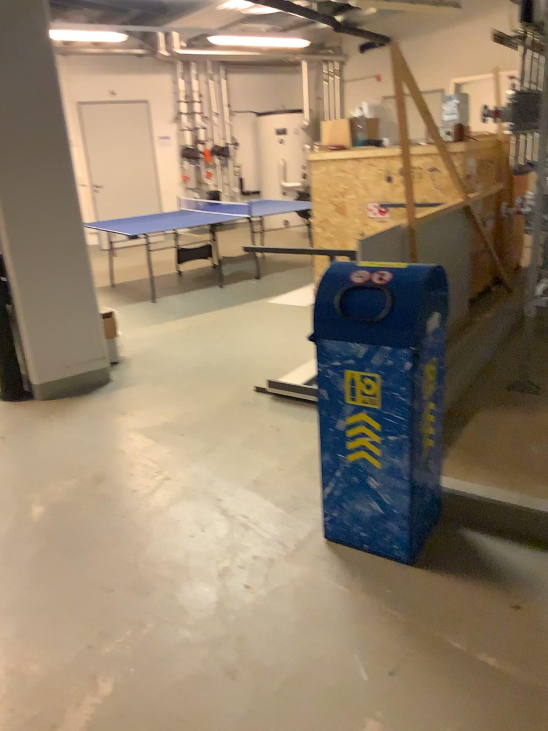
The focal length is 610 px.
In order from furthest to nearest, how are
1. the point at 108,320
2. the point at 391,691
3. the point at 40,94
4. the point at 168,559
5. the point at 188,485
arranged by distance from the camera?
the point at 108,320 > the point at 40,94 > the point at 188,485 > the point at 168,559 > the point at 391,691

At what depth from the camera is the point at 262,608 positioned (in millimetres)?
2084

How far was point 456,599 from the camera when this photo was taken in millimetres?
2074

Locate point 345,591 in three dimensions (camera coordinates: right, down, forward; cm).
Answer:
(26, 82, 215)

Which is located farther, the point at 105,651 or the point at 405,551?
the point at 405,551

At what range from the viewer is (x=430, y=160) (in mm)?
4965

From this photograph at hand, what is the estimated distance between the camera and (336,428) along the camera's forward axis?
2.22 m

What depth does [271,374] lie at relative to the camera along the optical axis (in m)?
4.18

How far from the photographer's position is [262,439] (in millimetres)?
3291

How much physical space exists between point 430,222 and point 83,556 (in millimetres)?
3178

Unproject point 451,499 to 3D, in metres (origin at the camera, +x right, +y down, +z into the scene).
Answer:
(0.72, 0.57, 2.45)

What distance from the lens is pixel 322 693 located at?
69.2 inches

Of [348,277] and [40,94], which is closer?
[348,277]

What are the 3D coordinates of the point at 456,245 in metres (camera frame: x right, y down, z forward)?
(1.31, -0.80, 4.33)

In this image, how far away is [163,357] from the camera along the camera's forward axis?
15.5 ft

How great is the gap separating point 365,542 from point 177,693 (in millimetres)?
871

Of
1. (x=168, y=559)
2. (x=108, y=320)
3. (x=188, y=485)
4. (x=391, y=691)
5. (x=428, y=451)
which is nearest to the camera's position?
(x=391, y=691)

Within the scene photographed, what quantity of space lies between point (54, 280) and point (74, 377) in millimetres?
673

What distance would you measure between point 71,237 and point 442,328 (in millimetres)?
2661

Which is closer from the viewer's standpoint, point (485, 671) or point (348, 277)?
point (485, 671)

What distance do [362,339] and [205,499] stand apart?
1178 millimetres

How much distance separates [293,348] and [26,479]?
7.09 feet

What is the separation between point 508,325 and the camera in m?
4.62
